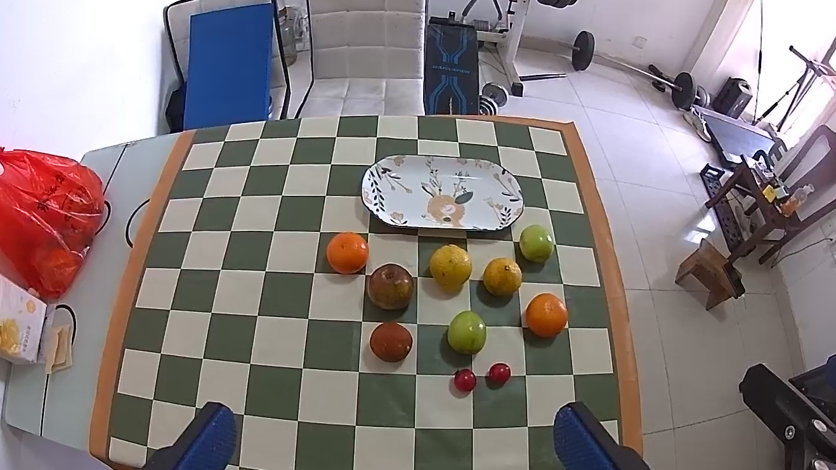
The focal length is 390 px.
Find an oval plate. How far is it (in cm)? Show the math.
Location: (409, 191)
Endpoints: (361, 188), (522, 197)
Apparent span = sqrt((522 - 361)^2 + (197 - 188)^2) = 161 px
Physical span: about 27.4 cm
Depth = focal length * physical span / apparent span = 390 * 27.4 / 161 = 66.4 cm
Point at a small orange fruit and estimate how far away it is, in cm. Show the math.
Location: (346, 251)
Endpoints: (326, 253), (368, 253)
Apparent span = 368 - 326 = 42 px
Physical span: about 6.2 cm
Depth = focal length * physical span / apparent span = 390 * 6.2 / 42 = 57.6 cm
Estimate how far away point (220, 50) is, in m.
0.97
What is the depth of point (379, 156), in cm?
68.7
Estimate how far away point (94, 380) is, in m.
0.50
